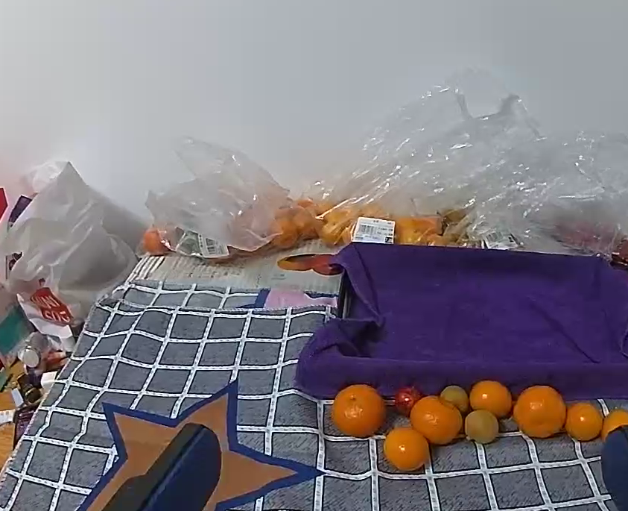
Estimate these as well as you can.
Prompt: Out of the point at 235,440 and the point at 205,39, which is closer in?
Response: the point at 235,440

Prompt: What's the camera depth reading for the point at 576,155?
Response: 17.4 inches

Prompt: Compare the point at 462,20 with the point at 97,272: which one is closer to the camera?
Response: the point at 462,20

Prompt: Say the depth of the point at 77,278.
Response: 23.7 inches

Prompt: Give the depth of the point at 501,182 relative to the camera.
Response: 21.2 inches

